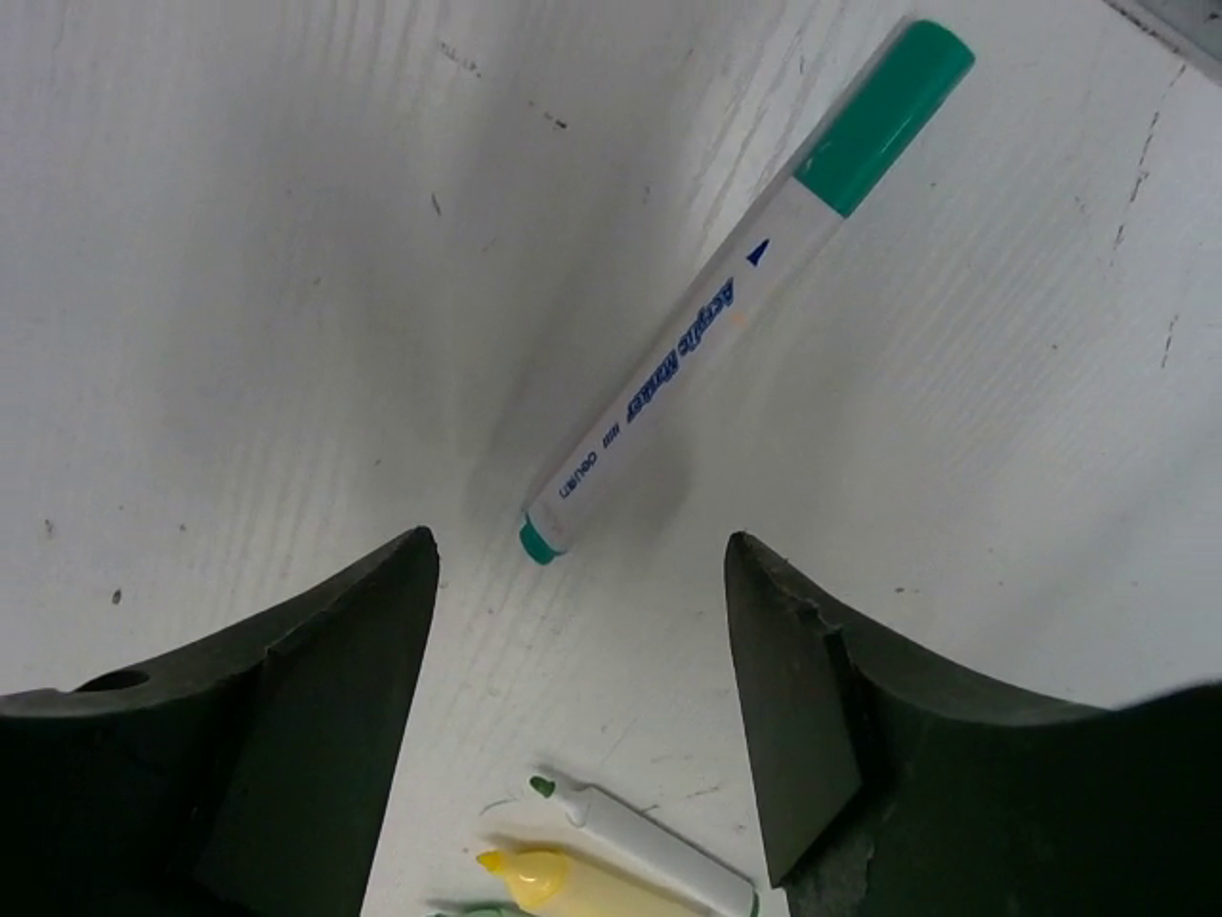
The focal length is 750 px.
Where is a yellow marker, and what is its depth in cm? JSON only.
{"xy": [554, 883], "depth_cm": 23.5}
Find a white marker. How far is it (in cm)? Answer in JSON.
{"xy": [791, 220], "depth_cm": 13.6}
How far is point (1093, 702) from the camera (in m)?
0.23
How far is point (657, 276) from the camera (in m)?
0.14
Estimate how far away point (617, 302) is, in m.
0.14
